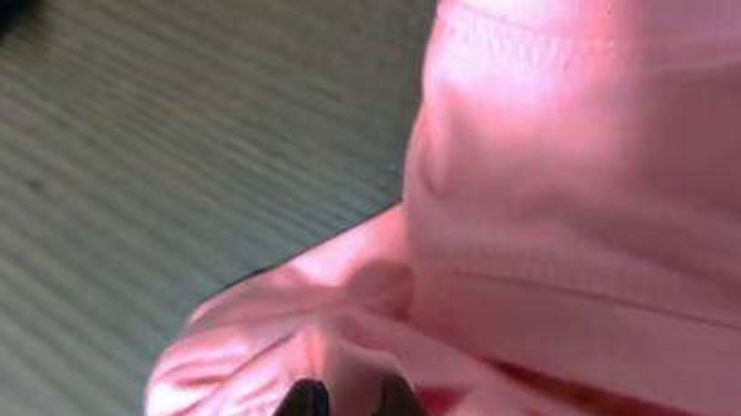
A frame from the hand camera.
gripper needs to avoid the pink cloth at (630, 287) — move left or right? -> left
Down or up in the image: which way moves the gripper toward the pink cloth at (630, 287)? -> up
